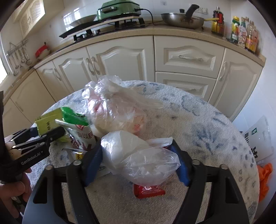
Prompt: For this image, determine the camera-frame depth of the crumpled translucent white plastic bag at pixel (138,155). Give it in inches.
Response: 3

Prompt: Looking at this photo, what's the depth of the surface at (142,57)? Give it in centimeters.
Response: 52

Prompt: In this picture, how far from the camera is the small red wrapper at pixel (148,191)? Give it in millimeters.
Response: 86

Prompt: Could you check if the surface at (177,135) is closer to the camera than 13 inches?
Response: Yes

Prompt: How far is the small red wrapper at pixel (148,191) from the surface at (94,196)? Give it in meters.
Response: 0.07

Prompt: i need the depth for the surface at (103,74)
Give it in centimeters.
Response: 66

